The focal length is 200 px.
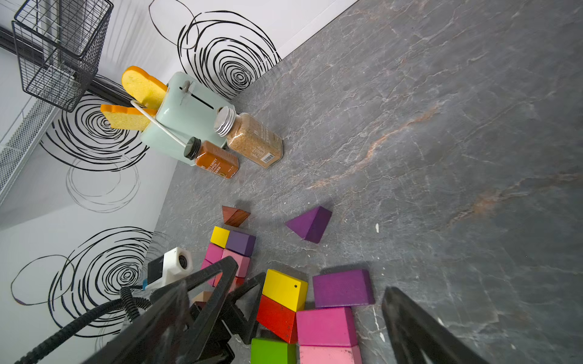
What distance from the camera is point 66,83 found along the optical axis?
23.52 inches

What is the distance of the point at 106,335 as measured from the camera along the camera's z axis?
2.097 ft

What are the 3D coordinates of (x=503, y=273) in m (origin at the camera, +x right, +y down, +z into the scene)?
(0.155, 0.061, 0.145)

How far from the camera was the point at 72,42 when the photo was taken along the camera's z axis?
1.844ft

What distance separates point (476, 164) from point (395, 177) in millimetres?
64

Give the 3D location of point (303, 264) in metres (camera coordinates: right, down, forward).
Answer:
(0.022, 0.098, 0.260)

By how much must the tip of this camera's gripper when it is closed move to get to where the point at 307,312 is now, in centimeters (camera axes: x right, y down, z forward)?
(2.3, 8.1, 12.4)

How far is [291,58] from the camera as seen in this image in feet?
1.526

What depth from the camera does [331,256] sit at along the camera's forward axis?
238mm

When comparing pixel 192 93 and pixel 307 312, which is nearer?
pixel 307 312

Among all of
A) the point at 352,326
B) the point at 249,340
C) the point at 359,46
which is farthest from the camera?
the point at 359,46

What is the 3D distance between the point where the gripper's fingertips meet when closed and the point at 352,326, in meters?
0.142

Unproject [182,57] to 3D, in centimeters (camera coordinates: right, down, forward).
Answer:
(-30.1, -33.6, 59.2)

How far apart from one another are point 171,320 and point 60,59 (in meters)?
0.882

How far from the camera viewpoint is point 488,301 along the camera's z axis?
0.145m

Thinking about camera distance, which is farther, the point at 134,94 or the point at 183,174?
the point at 183,174

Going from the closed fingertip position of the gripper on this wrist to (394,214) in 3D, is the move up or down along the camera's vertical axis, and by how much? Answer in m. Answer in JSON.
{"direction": "up", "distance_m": 0.020}

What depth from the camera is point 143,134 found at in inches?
20.21

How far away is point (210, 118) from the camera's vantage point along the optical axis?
47.5cm

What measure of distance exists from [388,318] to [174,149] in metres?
0.568

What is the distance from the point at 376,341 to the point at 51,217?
2.887 ft

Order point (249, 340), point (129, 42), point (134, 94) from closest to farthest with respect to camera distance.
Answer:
point (249, 340) < point (134, 94) < point (129, 42)

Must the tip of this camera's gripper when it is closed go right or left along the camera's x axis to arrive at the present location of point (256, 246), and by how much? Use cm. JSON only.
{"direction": "left", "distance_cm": 4.9}

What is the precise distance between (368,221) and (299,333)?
13.4cm

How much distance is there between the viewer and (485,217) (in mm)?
161

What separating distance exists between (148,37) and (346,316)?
742 mm
